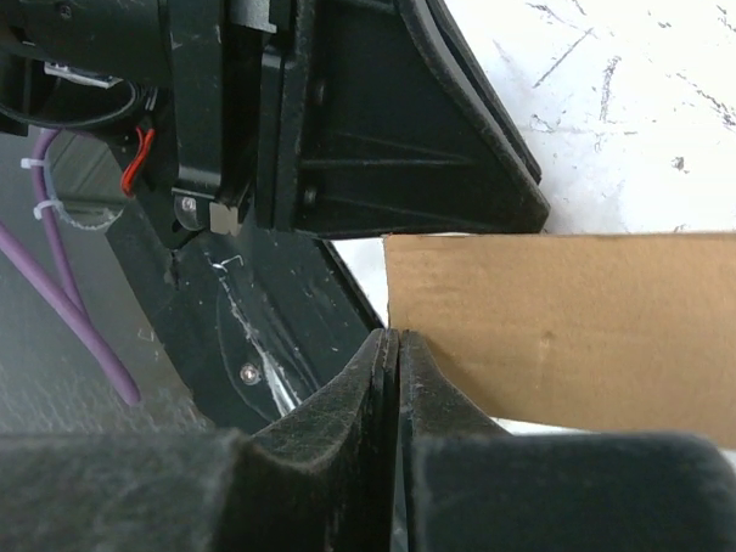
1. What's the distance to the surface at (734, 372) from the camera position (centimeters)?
Approximately 11.2 cm.
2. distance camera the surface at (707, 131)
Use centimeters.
18.9 cm or so.
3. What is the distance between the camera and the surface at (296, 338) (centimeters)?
It's roughly 28.5 cm from the lens.
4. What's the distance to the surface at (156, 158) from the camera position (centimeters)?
32.6 cm.
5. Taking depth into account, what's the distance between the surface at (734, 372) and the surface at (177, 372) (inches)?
Approximately 11.5 in.
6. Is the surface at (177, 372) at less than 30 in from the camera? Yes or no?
Yes
